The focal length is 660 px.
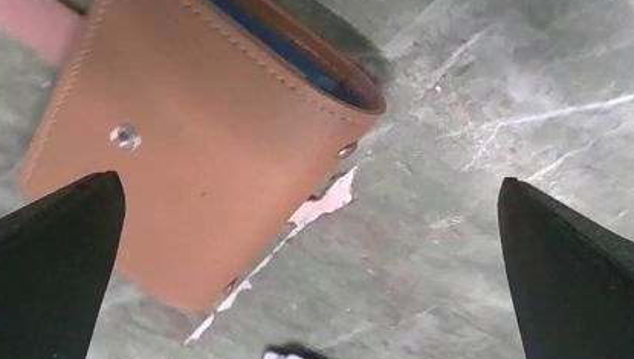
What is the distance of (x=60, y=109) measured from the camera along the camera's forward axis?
195mm

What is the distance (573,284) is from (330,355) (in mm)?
157

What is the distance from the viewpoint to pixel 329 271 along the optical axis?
22.7cm

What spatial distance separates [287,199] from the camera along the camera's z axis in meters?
0.190

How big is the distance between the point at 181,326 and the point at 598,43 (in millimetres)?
185

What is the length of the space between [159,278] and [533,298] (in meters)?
0.133

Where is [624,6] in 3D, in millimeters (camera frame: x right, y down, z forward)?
(74, -41, 152)

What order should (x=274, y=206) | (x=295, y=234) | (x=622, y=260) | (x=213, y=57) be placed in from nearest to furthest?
(x=622, y=260) → (x=213, y=57) → (x=274, y=206) → (x=295, y=234)

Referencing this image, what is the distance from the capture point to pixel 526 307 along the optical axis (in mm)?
132

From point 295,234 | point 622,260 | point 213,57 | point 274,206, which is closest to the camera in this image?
point 622,260

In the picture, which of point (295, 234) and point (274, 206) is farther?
point (295, 234)

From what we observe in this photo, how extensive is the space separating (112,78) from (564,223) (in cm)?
12.7

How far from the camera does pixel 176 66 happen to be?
0.174 metres

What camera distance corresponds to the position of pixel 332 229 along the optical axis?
8.50 inches

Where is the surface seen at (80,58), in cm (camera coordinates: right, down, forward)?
(-6.6, -3.4, 18.4)

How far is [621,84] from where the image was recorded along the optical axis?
0.536 feet

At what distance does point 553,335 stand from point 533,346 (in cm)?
1.4

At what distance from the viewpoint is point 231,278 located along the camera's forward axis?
0.221 meters

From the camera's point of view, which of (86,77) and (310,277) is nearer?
(86,77)

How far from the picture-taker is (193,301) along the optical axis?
0.227 metres

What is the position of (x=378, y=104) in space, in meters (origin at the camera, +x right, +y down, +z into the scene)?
(0.016, -0.020, 0.174)

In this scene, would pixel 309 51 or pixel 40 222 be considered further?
pixel 309 51

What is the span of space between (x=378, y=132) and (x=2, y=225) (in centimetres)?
10.8
